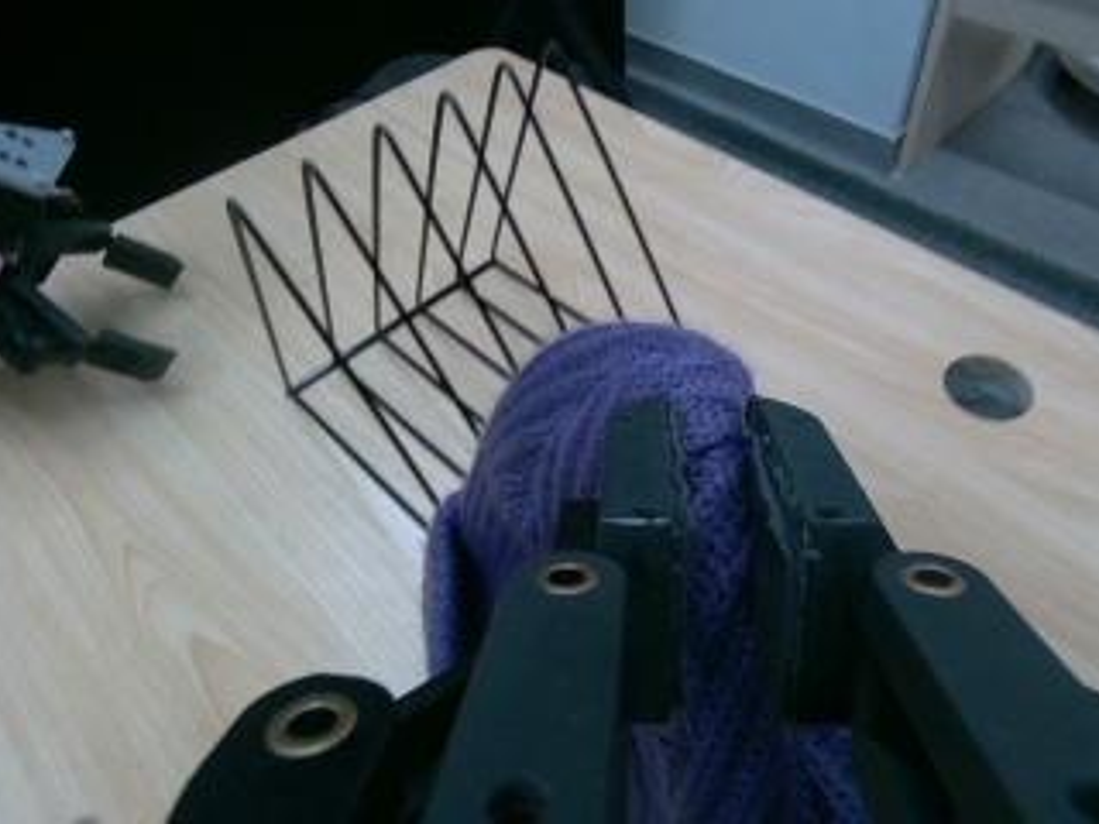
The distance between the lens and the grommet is 16.7 inches.
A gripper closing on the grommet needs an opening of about 1.9 inches.
